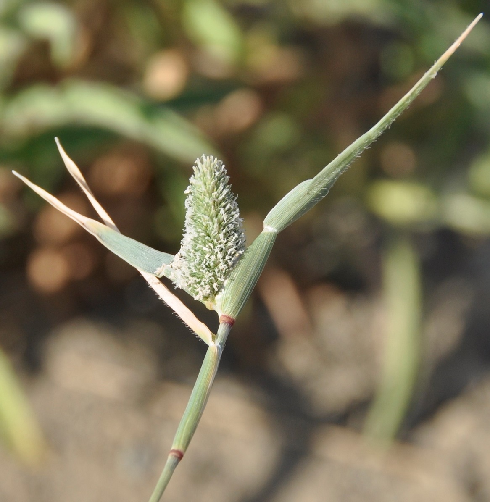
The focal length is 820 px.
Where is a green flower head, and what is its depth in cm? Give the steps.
Location: (208, 232)
Opposite edges: (202, 301), (214, 158)
Size in the image = sqrt((214 - 202)^2 + (301 - 158)^2) = 144 px
True size ≈ 1.5 cm
Distance from the camera = focal length * true size / size in the image = 820 * 1.5 / 144 = 8.5 cm
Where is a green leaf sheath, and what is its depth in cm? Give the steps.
Location: (348, 156)
Opposite edges: (271, 228), (480, 16)
Size in the image = sqrt((480 - 271)^2 + (228 - 16)^2) = 298 px
True size ≈ 3.1 cm
Distance from the camera = focal length * true size / size in the image = 820 * 3.1 / 298 = 8.5 cm
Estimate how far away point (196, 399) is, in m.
0.080
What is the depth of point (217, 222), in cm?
8.6
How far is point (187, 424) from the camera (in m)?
0.079
